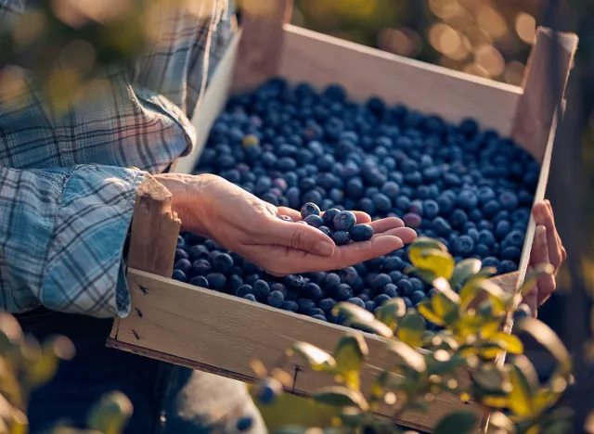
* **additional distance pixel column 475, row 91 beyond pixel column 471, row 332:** 24.4 inches
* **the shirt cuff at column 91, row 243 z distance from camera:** 33.6 inches
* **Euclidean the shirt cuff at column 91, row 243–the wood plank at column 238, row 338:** 5.3 inches
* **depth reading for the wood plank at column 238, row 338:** 34.7 inches
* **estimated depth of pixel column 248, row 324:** 34.5 inches
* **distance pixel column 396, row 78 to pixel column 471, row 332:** 26.8 inches
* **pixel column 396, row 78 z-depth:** 51.7 inches
